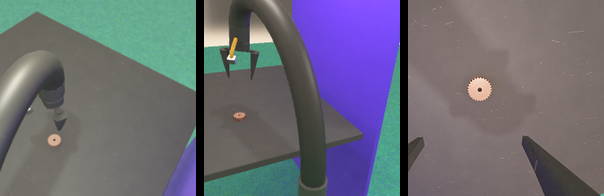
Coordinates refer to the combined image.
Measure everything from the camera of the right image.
[INFO] the gear @ x=479, y=92 or the spot at pixel x=426, y=176 in front: The gear @ x=479, y=92
[INFO] the spot at pixel x=464, y=164 depth (from camera): 34.1 cm
[INFO] viewer distance to the spot at pixel x=513, y=19: 26.0 cm
[INFO] sensor-to-spot at pixel x=420, y=113 distance: 26.1 cm
[INFO] the spot at pixel x=447, y=116 camera distance: 28.1 cm
[INFO] the spot at pixel x=423, y=87 distance from viewpoint: 24.7 cm
[INFO] the spot at pixel x=574, y=73 z-depth: 33.4 cm
[INFO] point-to-point distance the spot at pixel x=574, y=73–the spot at pixel x=423, y=87: 34.9 cm
